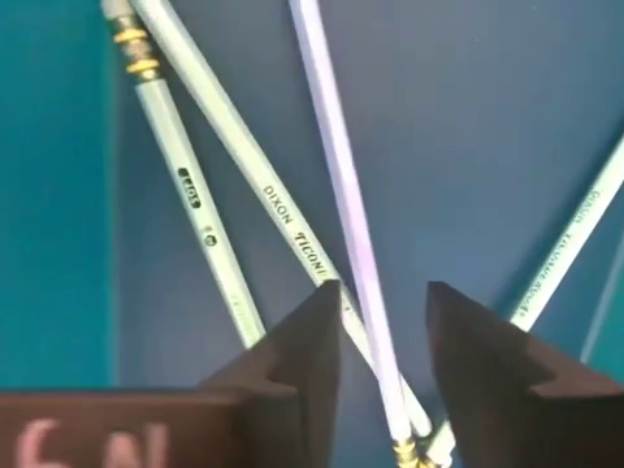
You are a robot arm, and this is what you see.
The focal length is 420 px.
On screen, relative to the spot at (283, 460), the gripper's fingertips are higher.
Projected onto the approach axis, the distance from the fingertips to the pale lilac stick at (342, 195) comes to 2 centimeters.
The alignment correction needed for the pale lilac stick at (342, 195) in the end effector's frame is 1 centimeter left and 2 centimeters up.
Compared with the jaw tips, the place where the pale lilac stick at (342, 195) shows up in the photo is higher.
